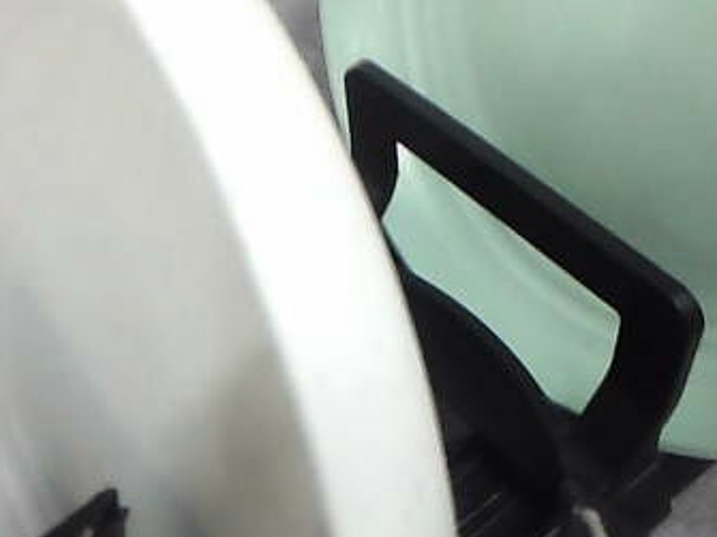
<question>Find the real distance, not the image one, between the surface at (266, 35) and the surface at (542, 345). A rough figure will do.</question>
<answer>Straight line: 179 millimeters.</answer>
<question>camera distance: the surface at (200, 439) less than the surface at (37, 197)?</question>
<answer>Yes</answer>
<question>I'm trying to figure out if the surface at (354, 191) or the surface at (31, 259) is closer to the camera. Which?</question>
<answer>The surface at (354, 191).</answer>
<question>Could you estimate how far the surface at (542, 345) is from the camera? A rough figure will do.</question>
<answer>249 millimeters or so.</answer>
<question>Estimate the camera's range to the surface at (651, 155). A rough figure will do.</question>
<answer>239 millimeters or so.</answer>
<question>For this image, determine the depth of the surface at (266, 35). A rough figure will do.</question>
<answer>84 millimeters from the camera.</answer>
